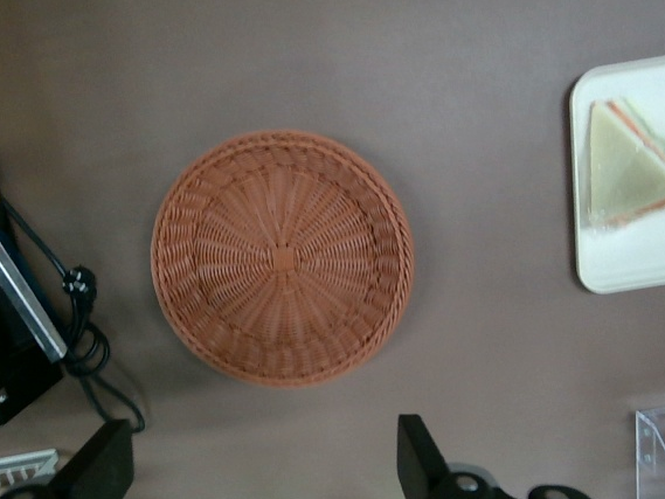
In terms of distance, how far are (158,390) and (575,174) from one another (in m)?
0.594

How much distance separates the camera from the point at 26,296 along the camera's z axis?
0.465 m

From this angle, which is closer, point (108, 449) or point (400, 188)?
point (108, 449)

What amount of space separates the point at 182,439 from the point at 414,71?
1.827 ft

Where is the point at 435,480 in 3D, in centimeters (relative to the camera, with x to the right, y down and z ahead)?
(2.6, 5.9, 11.3)

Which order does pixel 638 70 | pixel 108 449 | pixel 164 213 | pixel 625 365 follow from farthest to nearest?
pixel 625 365
pixel 638 70
pixel 164 213
pixel 108 449

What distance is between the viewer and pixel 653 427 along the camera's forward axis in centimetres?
61.1

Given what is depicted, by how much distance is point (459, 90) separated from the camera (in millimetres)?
528

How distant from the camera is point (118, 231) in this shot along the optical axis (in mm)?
552

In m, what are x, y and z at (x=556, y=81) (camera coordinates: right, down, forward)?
(0.259, -0.194, 0.528)

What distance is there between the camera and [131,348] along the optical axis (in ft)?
1.906

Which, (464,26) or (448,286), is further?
(448,286)

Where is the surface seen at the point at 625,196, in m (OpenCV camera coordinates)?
(0.356, -0.064, 0.551)

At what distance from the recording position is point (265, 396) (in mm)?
597

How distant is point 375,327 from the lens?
0.532 metres

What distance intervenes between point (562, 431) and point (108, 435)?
0.651 meters

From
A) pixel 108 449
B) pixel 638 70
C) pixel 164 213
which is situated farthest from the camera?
pixel 638 70

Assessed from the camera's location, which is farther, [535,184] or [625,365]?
[625,365]

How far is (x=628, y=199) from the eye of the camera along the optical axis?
0.552 meters

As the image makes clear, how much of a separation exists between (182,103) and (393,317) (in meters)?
0.346

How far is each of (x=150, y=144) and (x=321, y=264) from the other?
9.71 inches

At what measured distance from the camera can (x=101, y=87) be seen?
1.712 feet

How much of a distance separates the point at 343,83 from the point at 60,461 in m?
0.625
